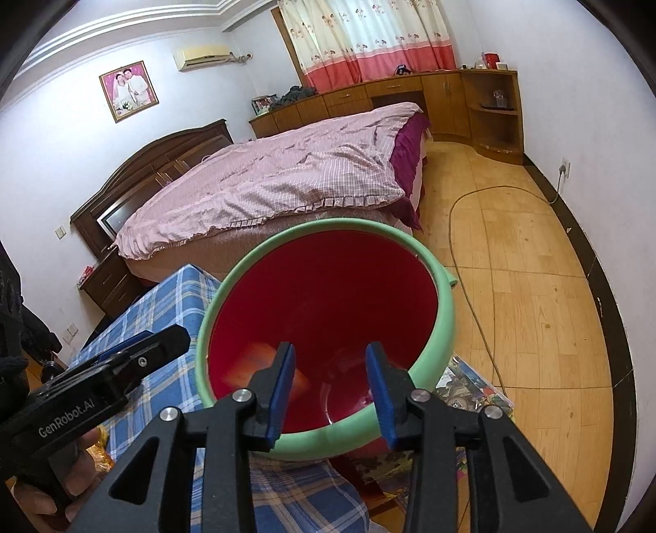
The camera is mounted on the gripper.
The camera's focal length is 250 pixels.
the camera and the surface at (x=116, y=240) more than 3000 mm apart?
nope
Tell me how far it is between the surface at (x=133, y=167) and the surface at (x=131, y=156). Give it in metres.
0.113
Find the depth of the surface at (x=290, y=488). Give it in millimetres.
164
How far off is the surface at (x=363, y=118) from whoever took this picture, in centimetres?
136.3
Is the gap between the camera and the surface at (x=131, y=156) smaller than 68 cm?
nope
